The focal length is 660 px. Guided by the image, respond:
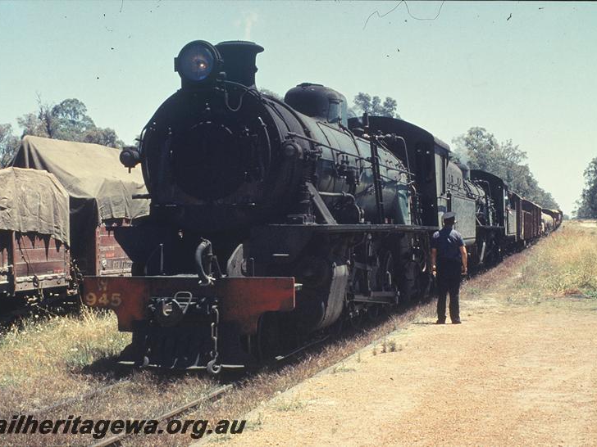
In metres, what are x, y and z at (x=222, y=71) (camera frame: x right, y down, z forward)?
(-0.89, -1.79, 7.79)

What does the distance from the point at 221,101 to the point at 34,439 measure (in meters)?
4.33

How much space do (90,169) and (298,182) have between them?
23.0 feet

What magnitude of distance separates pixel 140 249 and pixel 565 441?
520cm

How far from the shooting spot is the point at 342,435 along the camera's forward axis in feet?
16.8

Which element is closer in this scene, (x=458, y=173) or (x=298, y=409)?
(x=298, y=409)

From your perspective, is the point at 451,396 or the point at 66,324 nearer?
the point at 451,396

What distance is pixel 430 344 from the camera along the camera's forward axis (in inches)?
353

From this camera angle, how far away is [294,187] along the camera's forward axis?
7891 millimetres

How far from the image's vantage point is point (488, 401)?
6.02 meters

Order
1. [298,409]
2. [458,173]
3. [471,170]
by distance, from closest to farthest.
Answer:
[298,409], [458,173], [471,170]

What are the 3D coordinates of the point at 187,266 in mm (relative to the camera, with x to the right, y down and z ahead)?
(-1332, 516, 7942)

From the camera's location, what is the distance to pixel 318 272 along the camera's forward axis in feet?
25.5

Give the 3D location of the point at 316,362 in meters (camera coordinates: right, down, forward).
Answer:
(0.21, 1.62, 7.71)

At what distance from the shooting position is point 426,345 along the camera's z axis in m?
8.83

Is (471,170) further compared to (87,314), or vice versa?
(471,170)

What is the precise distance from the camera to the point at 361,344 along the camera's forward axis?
899 centimetres

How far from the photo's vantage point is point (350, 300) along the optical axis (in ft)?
29.9

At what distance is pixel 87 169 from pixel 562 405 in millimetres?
10392

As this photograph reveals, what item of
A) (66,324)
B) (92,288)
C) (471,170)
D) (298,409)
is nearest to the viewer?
(298,409)

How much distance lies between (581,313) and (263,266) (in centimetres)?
708

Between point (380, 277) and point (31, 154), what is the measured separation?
7.38 m

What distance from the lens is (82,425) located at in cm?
552
